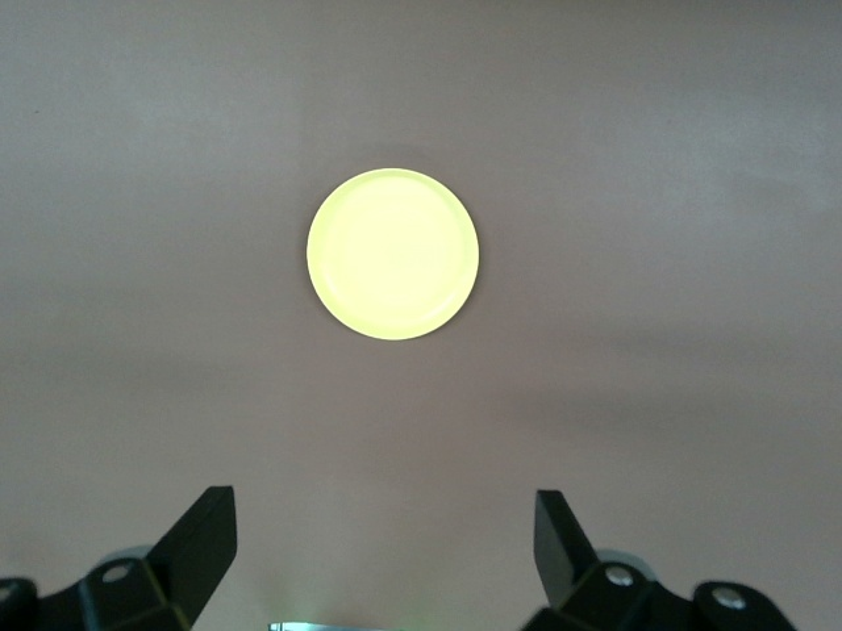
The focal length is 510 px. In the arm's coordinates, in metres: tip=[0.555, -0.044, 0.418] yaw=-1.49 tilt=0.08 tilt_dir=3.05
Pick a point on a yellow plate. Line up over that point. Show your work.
Yellow plate: at (392, 249)
Going straight down, the gripper lands at: (415, 297)
Error right in the image ≈ -0.025 m
Error up in the image ≈ 0.054 m
Image right, in the arm's axes = (cos(yaw), sin(yaw)) = (cos(-1.49), sin(-1.49)) = (0.081, -0.997)
Image up, in the arm's axes = (-sin(yaw), cos(yaw)) = (0.997, 0.081)
Move = error right * image right + error up * image up = -0.025 * (0.081, -0.997) + 0.054 * (0.997, 0.081) = (0.052, 0.029) m
New position = tip + move = (0.555, -0.044) + (0.052, 0.029) = (0.607, -0.015) m
Length of the move = sqrt(0.052^2 + 0.029^2) = 0.060 m
Lined up before the move (within 0.02 m)? 0.060 >= 0.02, so no
